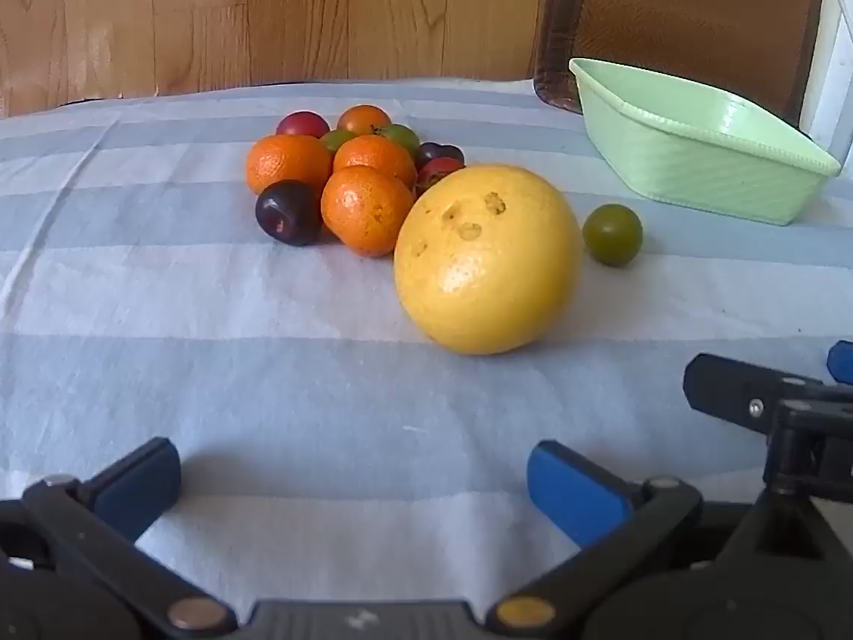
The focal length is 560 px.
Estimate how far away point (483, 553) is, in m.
0.131
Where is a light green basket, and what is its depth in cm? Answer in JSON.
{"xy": [688, 143], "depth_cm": 25.0}
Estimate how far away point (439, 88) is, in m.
0.475
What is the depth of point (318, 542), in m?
0.133
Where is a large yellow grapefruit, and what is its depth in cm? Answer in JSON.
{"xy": [486, 261], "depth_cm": 15.6}
